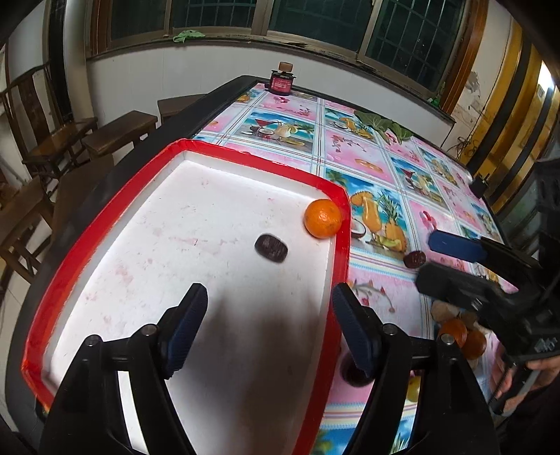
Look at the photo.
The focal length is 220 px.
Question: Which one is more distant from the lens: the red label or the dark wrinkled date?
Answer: red label

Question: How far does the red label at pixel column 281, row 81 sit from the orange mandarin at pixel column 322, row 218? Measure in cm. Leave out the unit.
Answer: 43.8

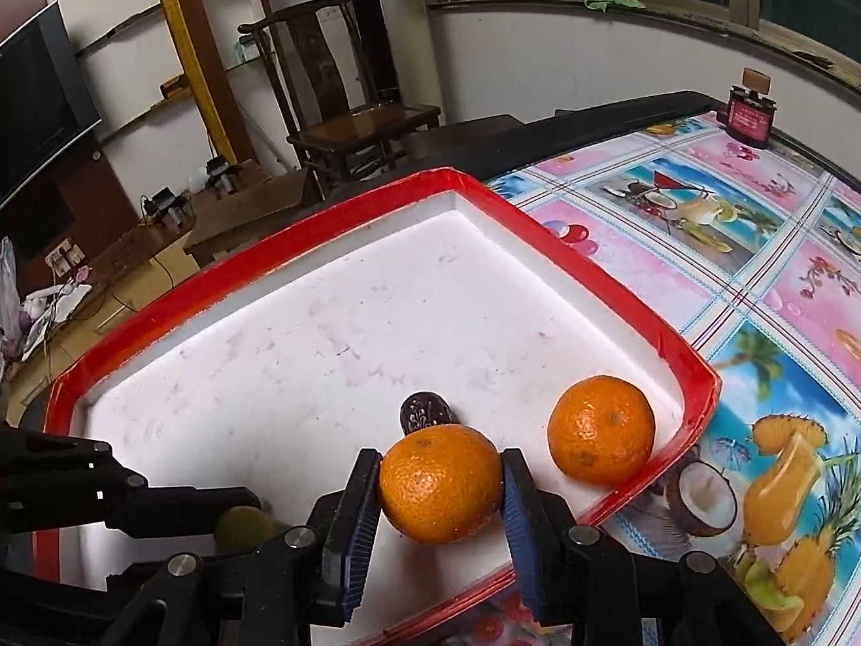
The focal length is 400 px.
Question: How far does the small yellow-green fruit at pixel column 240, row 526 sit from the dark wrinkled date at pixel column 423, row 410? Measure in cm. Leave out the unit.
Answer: 7.6

